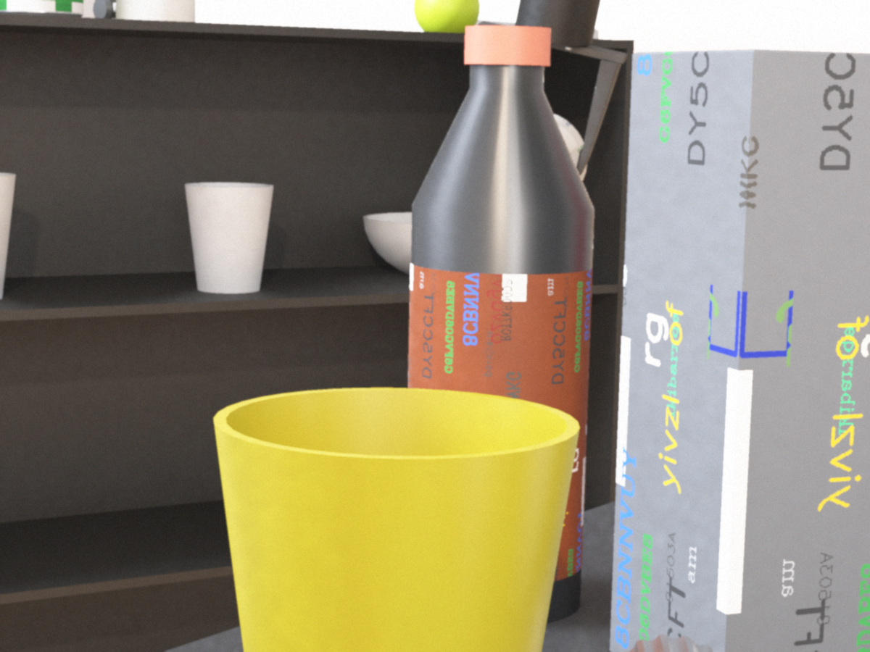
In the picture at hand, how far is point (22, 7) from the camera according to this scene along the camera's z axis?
1251 mm

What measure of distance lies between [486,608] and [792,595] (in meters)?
0.14

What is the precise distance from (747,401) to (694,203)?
6.2 centimetres

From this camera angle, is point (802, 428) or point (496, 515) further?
point (802, 428)

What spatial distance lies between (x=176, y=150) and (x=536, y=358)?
3.125 ft

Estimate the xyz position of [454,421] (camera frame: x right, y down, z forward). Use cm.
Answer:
(0.5, 2.6, 46.5)

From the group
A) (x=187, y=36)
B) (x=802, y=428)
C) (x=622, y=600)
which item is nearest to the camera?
(x=802, y=428)

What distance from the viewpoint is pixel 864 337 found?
19.83 inches

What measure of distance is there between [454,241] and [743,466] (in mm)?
139

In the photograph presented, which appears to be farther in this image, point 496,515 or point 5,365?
point 5,365

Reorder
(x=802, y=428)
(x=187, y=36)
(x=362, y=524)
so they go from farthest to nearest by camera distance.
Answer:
1. (x=187, y=36)
2. (x=802, y=428)
3. (x=362, y=524)

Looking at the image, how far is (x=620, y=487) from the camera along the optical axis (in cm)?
56.1

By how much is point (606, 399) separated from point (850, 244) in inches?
39.95

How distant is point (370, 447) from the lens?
18.40 inches

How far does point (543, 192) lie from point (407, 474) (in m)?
0.22

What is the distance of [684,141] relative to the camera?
51.5cm

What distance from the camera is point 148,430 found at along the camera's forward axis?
4.949 ft

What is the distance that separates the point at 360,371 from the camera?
1.60m

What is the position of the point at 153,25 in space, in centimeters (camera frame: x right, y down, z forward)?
(-20.6, -22.0, 125.1)

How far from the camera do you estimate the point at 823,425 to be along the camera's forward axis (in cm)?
50.3

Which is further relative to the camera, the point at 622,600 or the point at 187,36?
the point at 187,36

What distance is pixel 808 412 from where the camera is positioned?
0.50m

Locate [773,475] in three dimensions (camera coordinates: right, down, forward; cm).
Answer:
(9.9, 4.4, 49.9)
